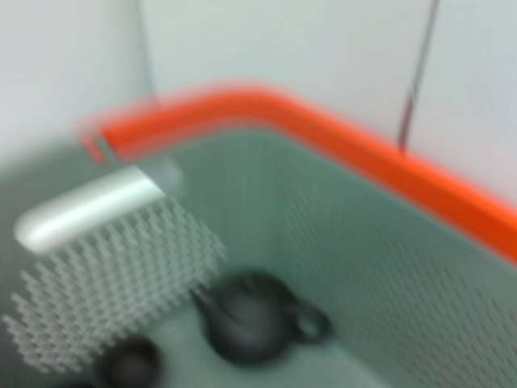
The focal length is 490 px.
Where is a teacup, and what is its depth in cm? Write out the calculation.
Location: (133, 364)
Edge pixels: (95, 361), (161, 361)
Apparent size = 161 - 95 = 66 px
Real size ≈ 5.1 cm
Depth = focal length × real size / apparent size = 490 × 5.1 / 66 = 37.9 cm
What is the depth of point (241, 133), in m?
0.38
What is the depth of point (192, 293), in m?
0.43
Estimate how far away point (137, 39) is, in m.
0.61
